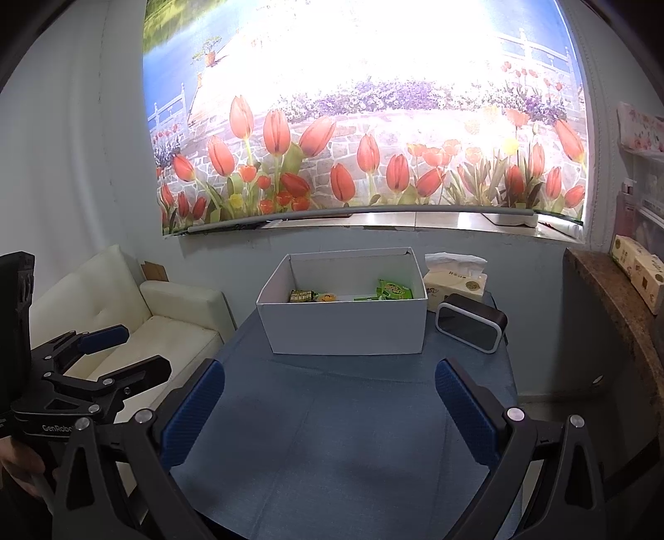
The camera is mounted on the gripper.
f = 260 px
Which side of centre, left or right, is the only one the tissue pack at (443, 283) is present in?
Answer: right
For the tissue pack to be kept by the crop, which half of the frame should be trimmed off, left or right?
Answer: left
